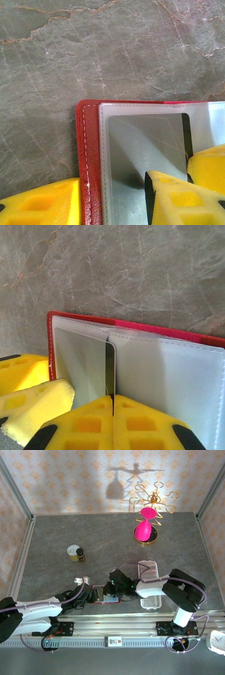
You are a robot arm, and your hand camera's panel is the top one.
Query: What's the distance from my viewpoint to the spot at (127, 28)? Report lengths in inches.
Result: About 4.6 inches.
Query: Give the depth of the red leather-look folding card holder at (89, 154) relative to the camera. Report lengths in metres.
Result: About 0.086 metres.
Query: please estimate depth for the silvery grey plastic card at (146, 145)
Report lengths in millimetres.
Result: About 98 millimetres.
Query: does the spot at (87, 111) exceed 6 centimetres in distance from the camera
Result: Yes.
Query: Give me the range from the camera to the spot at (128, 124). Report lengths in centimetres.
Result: About 9.5 centimetres.
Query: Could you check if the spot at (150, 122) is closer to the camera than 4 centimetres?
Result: No.
